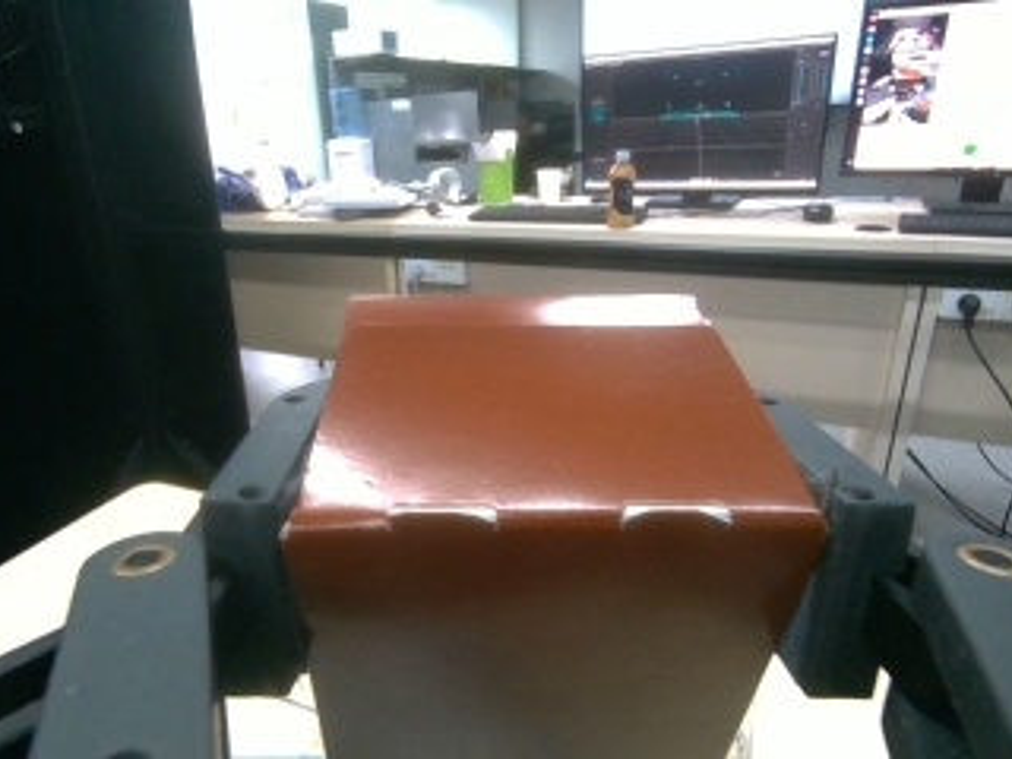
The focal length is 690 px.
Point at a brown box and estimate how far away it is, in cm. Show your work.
Pixel: (558, 529)
Opposite edges: (289, 526), (823, 526)
Apparent size = 823 - 289 = 534 px
Physical size ≈ 5.4 cm
Distance from the camera = focal length * physical size / apparent size = 690 * 5.4 / 534 = 7.0 cm
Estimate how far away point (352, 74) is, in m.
3.616
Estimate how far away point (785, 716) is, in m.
0.441
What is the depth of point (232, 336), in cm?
152.6
